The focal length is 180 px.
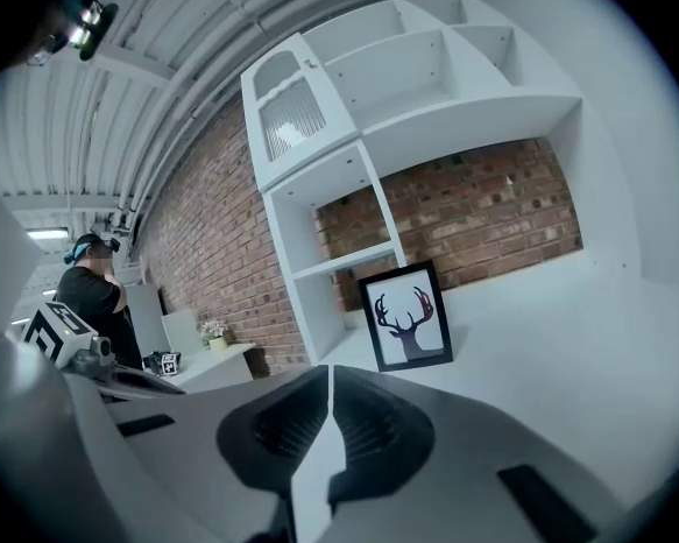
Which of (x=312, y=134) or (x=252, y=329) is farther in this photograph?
(x=252, y=329)

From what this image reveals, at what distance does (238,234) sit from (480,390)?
114.6 cm

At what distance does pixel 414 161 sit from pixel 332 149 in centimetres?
29.3

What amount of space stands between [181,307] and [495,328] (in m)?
2.111

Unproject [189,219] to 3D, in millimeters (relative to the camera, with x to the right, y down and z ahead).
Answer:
(-1193, -431, 1118)

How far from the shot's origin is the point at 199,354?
2.861 ft

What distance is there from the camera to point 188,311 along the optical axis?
3.511ft

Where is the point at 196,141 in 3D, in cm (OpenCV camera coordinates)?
(-123.2, -115.8, 107.3)

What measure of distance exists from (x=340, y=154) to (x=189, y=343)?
4.923 ft

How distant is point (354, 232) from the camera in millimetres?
685

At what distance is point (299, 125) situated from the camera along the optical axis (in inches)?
15.09

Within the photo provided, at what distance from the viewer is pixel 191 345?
3.271ft

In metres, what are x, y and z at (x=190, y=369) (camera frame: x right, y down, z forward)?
(-0.732, 0.477, 0.624)

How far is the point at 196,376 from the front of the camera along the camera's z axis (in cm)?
55.2

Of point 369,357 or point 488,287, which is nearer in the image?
point 369,357

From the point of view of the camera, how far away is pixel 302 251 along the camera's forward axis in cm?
51.0

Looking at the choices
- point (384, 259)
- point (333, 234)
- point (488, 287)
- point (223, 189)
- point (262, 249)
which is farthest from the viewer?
point (223, 189)

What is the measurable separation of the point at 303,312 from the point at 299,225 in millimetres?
270

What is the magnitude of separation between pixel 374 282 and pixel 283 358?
2.596 feet

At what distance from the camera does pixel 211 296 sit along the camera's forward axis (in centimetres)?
106.8

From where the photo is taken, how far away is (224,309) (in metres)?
1.024

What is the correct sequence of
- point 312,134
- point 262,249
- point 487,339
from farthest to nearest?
point 262,249, point 312,134, point 487,339

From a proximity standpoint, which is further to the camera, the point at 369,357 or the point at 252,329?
the point at 252,329
